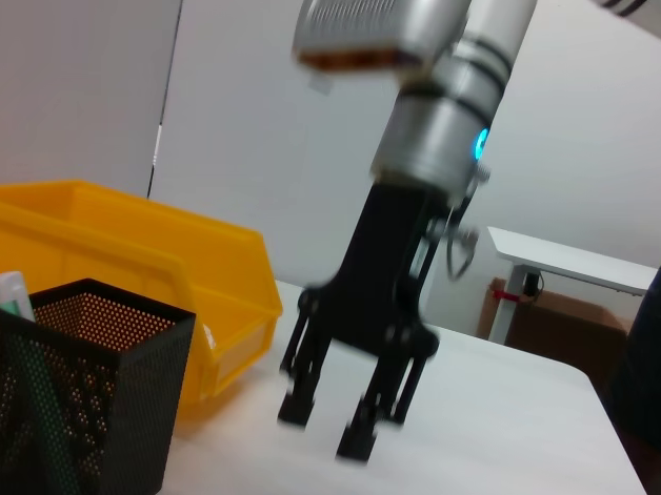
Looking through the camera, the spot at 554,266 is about 193.4 centimeters away.
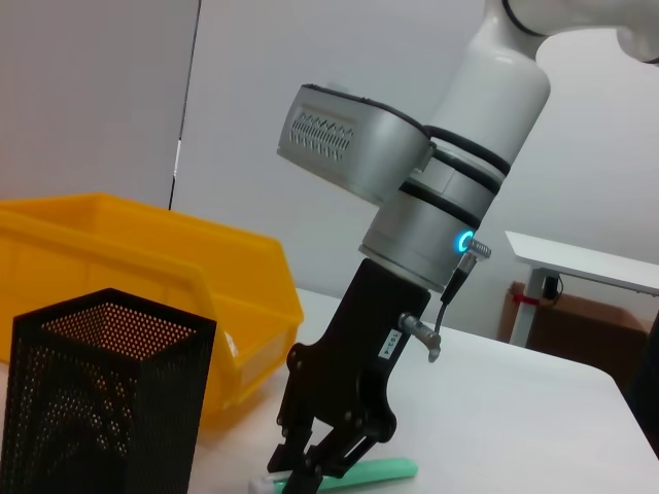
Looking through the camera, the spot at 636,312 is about 278.9 centimeters away.
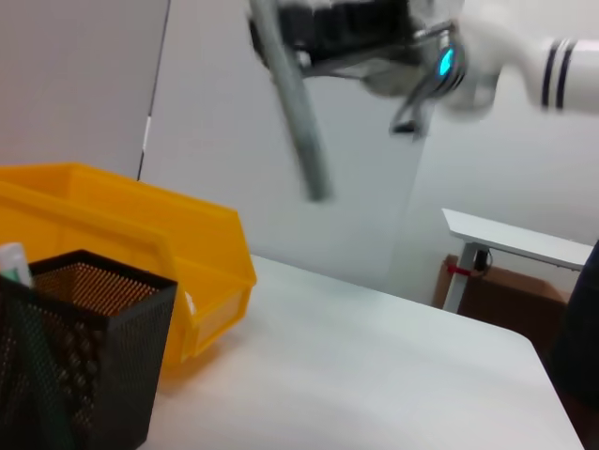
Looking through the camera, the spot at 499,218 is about 269.6 centimeters away.
